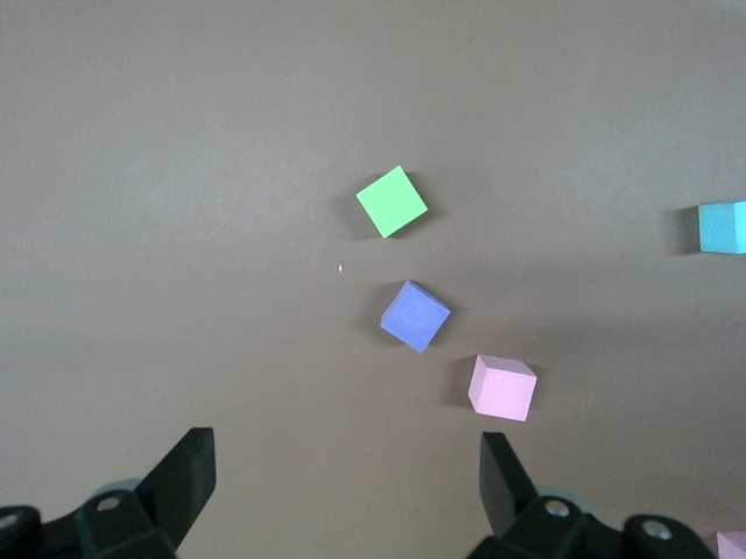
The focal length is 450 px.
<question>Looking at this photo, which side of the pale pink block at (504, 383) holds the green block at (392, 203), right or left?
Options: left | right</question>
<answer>left</answer>
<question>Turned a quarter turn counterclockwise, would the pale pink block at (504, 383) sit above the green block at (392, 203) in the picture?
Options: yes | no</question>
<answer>yes</answer>
